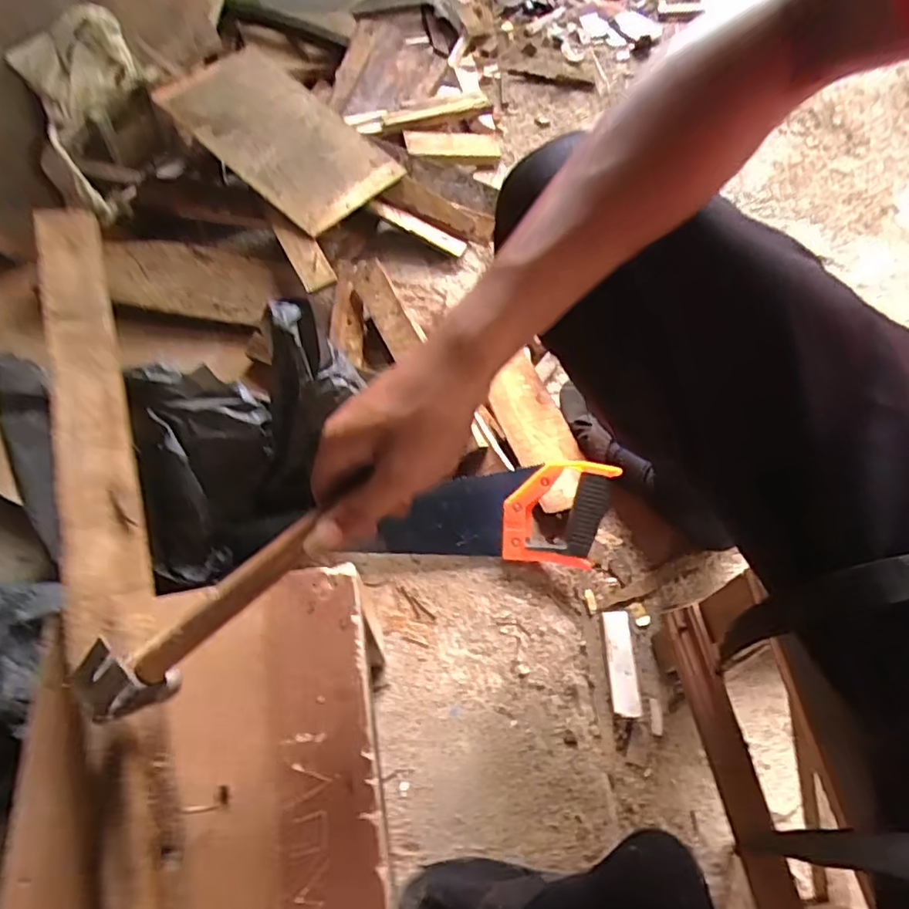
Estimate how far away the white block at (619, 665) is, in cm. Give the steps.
Opposite edges: (613, 611), (629, 719)
True size: about 11.8 cm
Size in the image = sqrt((629 - 613)^2 + (719 - 611)^2) = 109 px
Focal length: about 610 px
Distance = focal length * true size / size in the image = 610 * 11.8 / 109 = 66.0 cm
